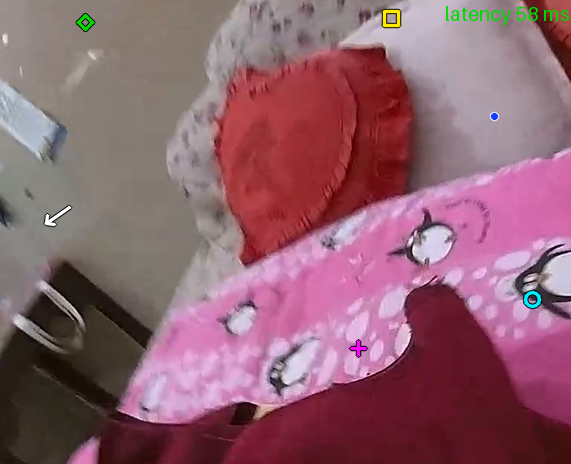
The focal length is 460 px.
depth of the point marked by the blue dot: 536 mm
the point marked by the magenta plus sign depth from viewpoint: 252 mm
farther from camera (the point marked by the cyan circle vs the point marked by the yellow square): the point marked by the yellow square
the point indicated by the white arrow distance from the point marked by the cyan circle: 1852 mm
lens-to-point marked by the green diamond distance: 1154 mm
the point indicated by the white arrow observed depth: 1691 mm
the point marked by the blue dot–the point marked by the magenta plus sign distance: 423 mm
